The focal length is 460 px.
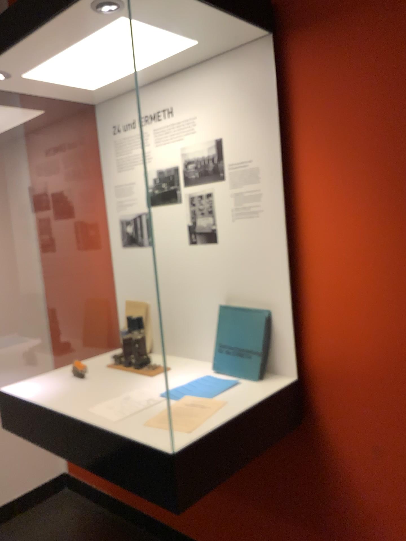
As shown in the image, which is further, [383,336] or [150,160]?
[150,160]

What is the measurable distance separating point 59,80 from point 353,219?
174 centimetres

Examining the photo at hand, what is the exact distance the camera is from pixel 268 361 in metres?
1.54

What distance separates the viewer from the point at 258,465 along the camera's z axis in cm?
166

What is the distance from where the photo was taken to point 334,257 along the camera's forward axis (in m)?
1.38

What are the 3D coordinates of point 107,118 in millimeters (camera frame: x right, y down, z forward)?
(-406, -630, 1971)

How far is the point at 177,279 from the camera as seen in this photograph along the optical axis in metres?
1.81

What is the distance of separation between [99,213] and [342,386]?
1.33 metres

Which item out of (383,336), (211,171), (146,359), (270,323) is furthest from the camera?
(146,359)

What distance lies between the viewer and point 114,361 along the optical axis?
1.80m

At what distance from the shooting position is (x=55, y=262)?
2.42m

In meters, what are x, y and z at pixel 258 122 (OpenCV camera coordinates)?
(0.18, -0.45, 1.46)

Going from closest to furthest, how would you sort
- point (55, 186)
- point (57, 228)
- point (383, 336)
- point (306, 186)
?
point (383, 336) → point (306, 186) → point (55, 186) → point (57, 228)

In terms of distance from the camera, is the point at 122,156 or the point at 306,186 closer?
the point at 306,186

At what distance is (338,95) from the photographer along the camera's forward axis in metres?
1.30

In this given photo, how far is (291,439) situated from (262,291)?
520mm

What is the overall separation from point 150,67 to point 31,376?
1.64m

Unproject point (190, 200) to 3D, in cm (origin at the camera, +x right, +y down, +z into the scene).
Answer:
(-4, -24, 172)

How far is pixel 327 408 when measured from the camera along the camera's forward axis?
145 centimetres

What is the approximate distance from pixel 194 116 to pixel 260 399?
3.28ft

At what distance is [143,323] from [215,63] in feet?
3.44

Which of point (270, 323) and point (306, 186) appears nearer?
point (306, 186)

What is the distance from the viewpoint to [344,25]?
127 centimetres
